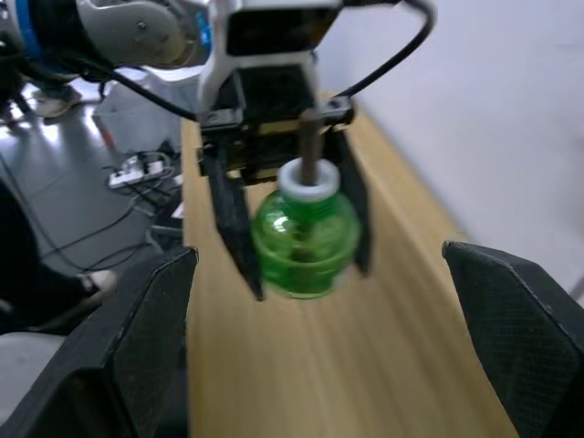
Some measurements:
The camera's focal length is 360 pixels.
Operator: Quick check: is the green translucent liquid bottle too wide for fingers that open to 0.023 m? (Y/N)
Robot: Y
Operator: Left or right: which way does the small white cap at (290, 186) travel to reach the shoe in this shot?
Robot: left
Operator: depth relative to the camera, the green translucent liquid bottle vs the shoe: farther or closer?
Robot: closer
